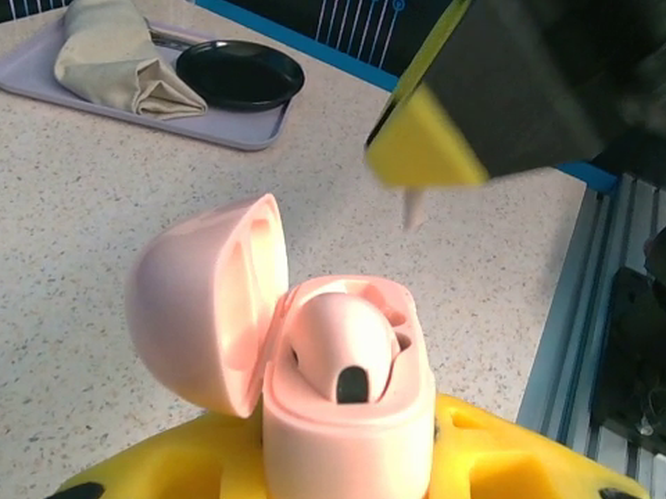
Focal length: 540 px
How far is the pink charging case at x=348, y=417 located from the pink seated bud at x=342, y=356? Tell me briefly. 6 millimetres
Does the pink charging case at x=348, y=417 lie beyond 30 millimetres of the camera? Answer yes or no. yes
What's the extra depth of the spot at pixel x=458, y=270 beyond the pink seated bud at x=342, y=356? Tell me briefly. 442 millimetres more distance.
